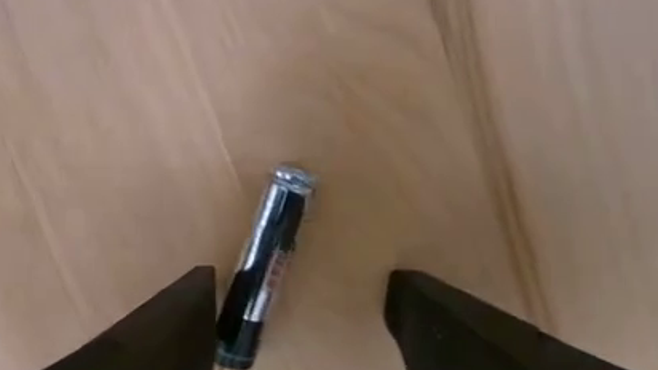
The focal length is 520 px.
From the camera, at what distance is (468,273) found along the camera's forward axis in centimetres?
10.2

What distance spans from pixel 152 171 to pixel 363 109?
0.141ft

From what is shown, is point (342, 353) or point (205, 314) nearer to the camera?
point (205, 314)

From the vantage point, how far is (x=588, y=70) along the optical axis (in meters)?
0.097

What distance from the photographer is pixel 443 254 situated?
4.01 inches

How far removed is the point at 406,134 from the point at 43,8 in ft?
0.245

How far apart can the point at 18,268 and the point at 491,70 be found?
10.3cm

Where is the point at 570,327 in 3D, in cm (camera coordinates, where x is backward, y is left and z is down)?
(-10.3, -4.6, 2.7)

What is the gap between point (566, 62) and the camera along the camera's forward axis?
0.097 metres

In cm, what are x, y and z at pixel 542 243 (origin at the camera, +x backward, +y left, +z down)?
(-10.1, -3.9, 1.1)

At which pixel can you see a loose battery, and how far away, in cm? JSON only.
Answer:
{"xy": [265, 271], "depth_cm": 10.0}

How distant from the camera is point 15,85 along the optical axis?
99mm

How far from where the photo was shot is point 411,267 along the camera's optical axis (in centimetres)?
10.2

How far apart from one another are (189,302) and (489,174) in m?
0.059

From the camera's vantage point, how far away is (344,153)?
0.100 meters

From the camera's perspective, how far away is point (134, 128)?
0.100 m
